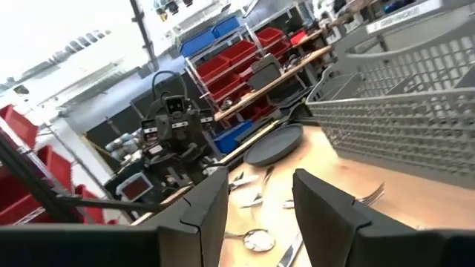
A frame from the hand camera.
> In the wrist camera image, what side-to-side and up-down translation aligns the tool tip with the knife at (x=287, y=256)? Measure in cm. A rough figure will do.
Go 6 cm to the right and 22 cm down.
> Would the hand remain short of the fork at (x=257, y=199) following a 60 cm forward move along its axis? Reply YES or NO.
NO
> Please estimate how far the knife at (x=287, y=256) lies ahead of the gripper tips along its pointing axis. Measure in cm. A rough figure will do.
About 15 cm.
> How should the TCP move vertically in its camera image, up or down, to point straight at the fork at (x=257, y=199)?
Down from the camera's view.
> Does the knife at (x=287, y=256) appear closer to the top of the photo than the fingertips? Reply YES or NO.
NO.
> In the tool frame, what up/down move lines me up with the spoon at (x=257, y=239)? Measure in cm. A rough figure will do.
For the arm to point straight at the spoon at (x=257, y=239), its up/down shift in the tool frame is 24 cm down.
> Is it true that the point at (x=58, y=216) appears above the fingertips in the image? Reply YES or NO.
NO.
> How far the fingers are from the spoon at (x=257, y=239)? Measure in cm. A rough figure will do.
The gap is 32 cm.
